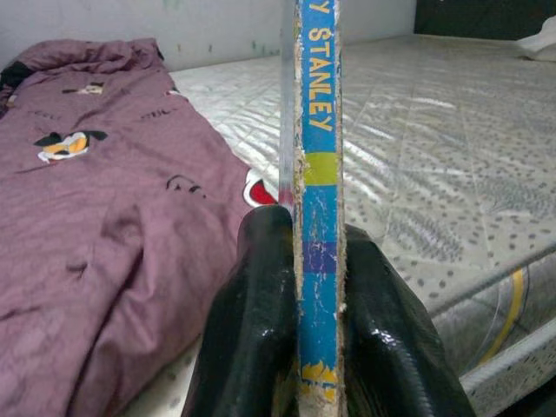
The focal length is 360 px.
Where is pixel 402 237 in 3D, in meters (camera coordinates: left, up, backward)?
(-0.128, -0.031, -0.369)

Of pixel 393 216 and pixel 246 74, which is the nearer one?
pixel 393 216

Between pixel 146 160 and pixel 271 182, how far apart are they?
210 millimetres

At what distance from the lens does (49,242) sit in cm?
37.2

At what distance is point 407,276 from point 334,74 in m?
0.286

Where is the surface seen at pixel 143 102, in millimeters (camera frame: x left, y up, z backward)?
(331, 257, -853)

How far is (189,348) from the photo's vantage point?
26.4 centimetres

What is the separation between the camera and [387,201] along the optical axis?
431 millimetres

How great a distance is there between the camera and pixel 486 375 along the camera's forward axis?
31.4cm

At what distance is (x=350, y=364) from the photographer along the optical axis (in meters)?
0.060

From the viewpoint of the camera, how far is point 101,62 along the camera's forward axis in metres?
1.177

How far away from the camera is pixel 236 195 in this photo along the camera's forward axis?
432 mm

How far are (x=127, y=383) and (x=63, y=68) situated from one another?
1.251 metres

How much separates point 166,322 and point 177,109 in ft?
2.142

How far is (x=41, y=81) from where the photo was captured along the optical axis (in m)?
1.101

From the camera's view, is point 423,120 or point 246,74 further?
point 246,74

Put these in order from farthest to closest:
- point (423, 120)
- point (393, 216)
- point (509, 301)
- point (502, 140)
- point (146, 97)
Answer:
point (146, 97) > point (423, 120) > point (502, 140) > point (393, 216) > point (509, 301)

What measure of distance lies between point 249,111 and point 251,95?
0.157 metres

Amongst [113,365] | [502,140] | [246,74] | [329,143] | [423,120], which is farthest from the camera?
[246,74]

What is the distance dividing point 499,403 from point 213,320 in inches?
17.40

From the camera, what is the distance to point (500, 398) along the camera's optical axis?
0.367 metres

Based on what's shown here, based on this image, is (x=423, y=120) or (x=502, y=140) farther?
(x=423, y=120)

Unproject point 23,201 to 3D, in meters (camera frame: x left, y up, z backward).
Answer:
(0.345, 0.009, -0.473)
